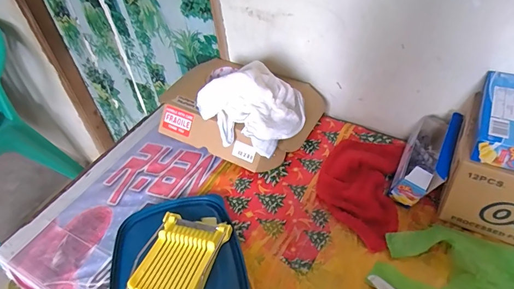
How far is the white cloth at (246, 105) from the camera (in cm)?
74.0
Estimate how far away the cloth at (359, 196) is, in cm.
69.6
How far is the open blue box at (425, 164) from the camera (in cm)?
67.7
